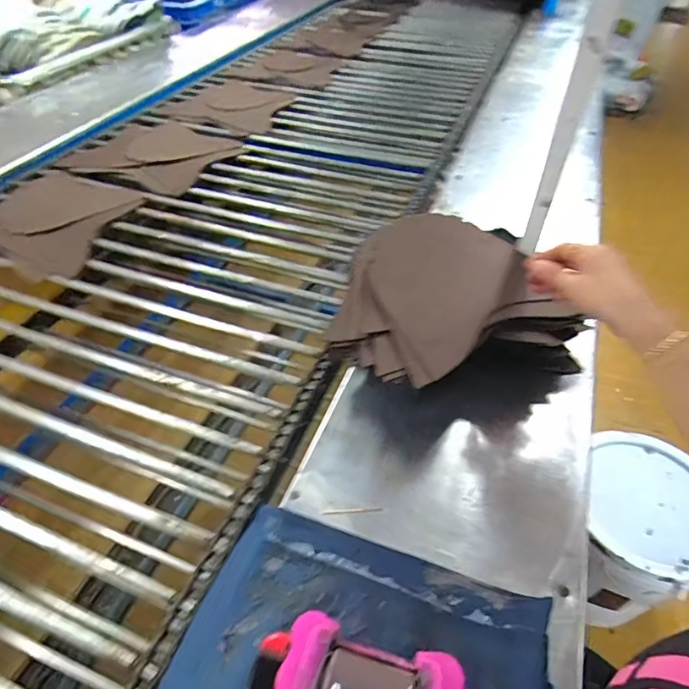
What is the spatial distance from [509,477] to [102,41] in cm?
171.2

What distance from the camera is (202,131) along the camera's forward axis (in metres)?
1.22

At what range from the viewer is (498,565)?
0.47m

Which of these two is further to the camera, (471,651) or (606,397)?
(606,397)

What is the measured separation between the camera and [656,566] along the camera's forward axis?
836 mm

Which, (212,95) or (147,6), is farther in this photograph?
(147,6)

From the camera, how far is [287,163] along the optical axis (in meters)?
1.07

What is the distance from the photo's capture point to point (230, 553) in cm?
49.3

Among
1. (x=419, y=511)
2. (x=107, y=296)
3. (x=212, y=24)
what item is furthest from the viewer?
(x=212, y=24)

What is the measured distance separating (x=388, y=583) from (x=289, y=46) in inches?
72.22

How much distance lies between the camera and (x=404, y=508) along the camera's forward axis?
0.51 m

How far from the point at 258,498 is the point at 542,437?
0.33m

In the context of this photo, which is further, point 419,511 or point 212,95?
point 212,95

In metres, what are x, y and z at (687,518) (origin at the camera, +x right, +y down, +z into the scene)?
(0.632, 0.320, 0.905)

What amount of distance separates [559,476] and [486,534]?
11.5 cm

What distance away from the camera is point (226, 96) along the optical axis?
1397mm

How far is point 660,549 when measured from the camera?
33.83 inches

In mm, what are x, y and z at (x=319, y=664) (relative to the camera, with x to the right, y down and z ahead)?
(-15, 196, 301)

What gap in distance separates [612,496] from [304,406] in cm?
67.0

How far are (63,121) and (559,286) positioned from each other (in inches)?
51.39

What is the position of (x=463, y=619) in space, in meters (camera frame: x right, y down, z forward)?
(0.105, 0.242, 0.433)

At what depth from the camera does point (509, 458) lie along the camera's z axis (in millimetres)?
553

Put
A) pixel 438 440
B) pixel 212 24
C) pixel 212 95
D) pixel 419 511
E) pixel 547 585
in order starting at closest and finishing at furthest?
pixel 547 585 → pixel 419 511 → pixel 438 440 → pixel 212 95 → pixel 212 24
